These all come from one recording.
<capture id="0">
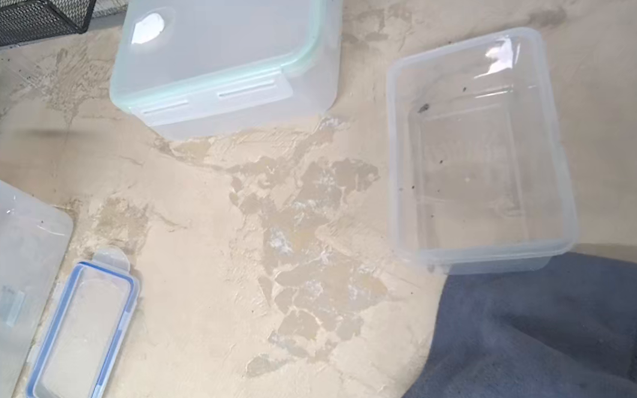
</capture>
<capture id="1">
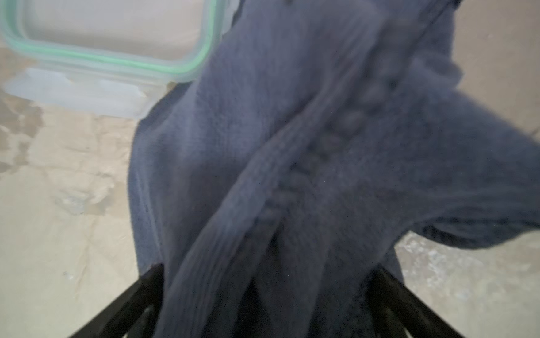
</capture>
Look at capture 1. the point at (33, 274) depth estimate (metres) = 0.14
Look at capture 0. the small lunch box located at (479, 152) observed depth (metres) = 0.30
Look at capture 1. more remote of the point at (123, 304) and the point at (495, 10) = point at (495, 10)
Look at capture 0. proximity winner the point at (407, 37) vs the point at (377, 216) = point at (377, 216)
